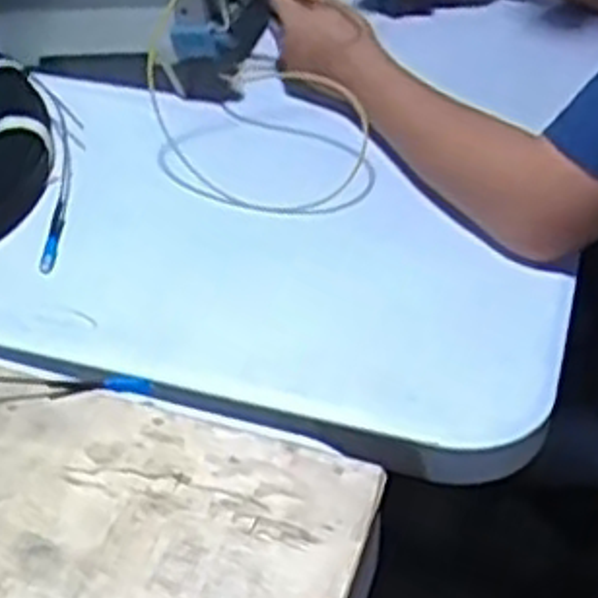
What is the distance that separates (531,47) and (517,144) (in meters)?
0.38

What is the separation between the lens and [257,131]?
41.35 inches

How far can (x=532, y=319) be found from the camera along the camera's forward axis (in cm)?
88.9

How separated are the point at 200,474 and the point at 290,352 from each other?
221 millimetres

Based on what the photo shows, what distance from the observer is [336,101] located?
1037 mm

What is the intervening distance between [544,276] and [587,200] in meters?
0.07

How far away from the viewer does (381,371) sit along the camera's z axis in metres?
0.90

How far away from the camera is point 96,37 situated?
106.4 cm

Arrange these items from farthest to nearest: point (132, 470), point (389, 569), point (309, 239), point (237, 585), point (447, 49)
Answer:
1. point (389, 569)
2. point (447, 49)
3. point (309, 239)
4. point (132, 470)
5. point (237, 585)

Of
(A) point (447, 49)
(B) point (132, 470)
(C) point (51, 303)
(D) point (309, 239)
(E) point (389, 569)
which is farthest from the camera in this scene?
(E) point (389, 569)

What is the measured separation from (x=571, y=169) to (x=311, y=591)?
39.3 centimetres

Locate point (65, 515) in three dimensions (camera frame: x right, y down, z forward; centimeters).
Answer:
(-14.7, 13.6, 67.5)

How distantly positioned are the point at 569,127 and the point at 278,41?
32.1cm

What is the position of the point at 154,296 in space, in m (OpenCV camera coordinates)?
(-0.117, -0.002, 0.890)

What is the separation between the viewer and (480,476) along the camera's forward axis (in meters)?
0.79

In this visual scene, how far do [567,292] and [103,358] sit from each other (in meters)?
0.37

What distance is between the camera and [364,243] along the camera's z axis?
3.104ft

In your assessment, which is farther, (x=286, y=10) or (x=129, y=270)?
(x=286, y=10)

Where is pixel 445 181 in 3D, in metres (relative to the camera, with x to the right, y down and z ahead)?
(0.121, -0.097, 0.950)

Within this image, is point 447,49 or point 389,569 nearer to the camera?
point 447,49

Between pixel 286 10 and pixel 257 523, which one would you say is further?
pixel 286 10

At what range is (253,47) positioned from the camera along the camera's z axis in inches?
42.39

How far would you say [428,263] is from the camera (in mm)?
940
